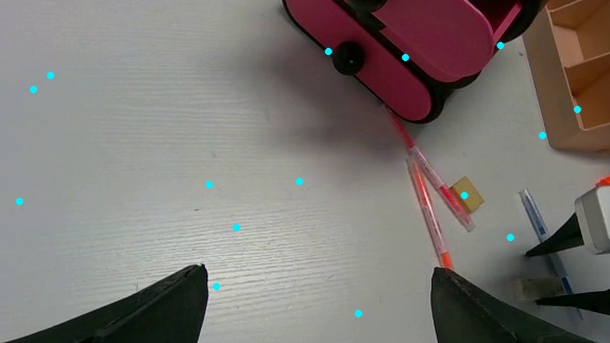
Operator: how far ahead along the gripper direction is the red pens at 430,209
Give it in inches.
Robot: 7.4 inches.
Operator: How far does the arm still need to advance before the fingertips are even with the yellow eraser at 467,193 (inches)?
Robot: 8.2 inches in the pointing direction.
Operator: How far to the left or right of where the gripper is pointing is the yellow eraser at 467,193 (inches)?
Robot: About 5.4 inches right.
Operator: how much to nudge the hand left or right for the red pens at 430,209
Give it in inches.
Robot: My estimate is 3.9 inches right.
